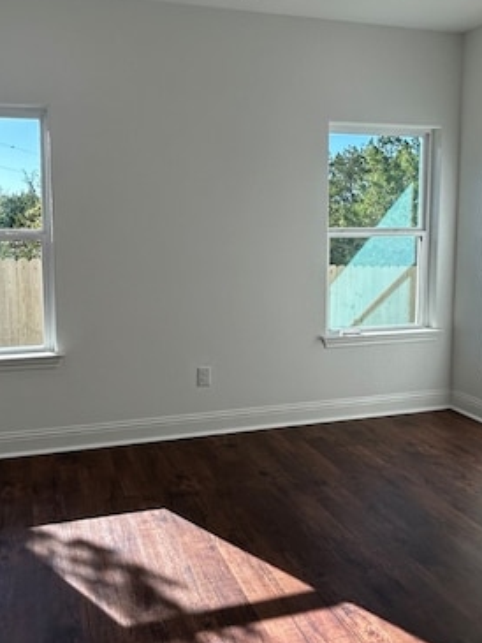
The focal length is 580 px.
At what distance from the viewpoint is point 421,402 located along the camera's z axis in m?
4.47

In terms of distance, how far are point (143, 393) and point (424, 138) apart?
2737mm

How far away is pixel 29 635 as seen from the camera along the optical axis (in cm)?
205

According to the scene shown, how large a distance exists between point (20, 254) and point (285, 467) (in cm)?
201

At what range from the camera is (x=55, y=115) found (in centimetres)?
327

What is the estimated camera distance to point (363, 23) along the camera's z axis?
150 inches

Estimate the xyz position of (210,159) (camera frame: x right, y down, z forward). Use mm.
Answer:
(-205, -1061, 3620)

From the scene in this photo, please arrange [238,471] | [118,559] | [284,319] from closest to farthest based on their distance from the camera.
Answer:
[118,559], [238,471], [284,319]

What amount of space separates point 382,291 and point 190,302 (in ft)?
4.88

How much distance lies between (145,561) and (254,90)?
2.79 m

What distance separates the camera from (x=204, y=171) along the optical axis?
3.62 m

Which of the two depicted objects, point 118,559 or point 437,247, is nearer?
point 118,559

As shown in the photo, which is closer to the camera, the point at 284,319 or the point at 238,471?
the point at 238,471

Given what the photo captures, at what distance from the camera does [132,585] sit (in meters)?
2.33

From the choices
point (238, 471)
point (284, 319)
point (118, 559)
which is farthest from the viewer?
point (284, 319)

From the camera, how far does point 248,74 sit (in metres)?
3.61

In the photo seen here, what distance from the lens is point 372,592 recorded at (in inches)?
91.7

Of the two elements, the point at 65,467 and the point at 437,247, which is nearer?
the point at 65,467

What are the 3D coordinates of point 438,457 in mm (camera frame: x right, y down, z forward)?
(1182, 784, 3620)

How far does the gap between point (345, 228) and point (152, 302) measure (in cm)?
148

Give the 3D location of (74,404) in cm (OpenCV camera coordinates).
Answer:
(-104, 48, 360)

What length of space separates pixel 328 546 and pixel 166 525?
74cm

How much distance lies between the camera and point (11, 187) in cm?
334
